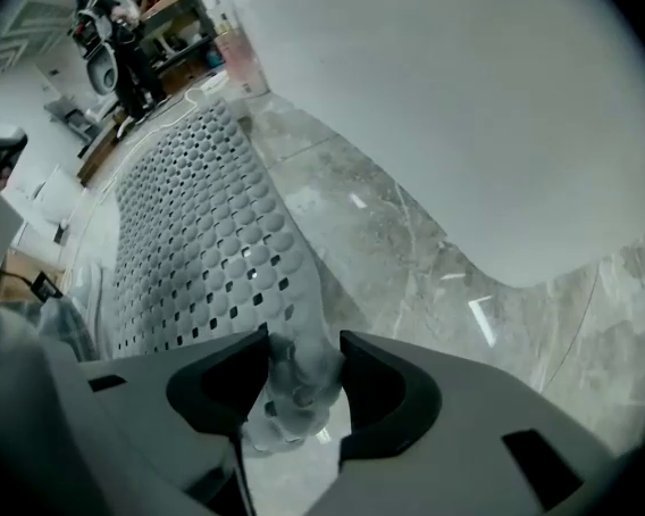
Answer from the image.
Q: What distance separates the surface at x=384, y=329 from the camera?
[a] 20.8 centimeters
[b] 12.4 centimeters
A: b
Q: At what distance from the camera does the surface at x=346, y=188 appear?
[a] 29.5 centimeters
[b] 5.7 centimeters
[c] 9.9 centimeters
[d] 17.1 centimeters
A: d
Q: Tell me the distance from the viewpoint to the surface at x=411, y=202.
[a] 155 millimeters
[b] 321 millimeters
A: a
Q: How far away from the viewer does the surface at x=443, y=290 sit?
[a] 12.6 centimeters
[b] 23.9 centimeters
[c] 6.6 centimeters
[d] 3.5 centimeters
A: a
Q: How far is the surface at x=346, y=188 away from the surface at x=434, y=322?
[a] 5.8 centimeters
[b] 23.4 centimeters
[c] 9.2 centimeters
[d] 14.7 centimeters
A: d
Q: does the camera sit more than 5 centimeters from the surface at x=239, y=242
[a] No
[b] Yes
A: b
